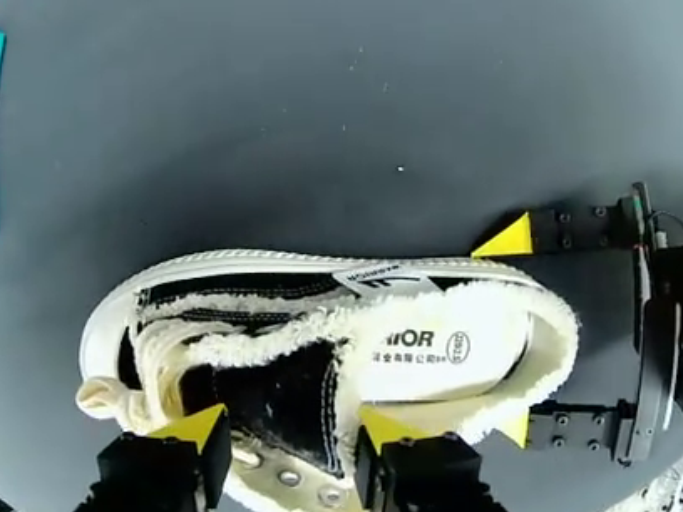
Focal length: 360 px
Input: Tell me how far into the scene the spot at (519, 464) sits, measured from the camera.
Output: around 191 millimetres
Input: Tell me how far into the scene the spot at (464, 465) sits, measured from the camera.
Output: around 65 millimetres
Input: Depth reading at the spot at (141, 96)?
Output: around 184 millimetres
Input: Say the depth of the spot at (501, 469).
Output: around 192 millimetres
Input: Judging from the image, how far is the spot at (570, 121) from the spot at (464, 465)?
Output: around 201 millimetres
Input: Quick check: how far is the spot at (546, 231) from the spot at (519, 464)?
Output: around 159 millimetres
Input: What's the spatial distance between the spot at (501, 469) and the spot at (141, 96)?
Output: around 343 millimetres
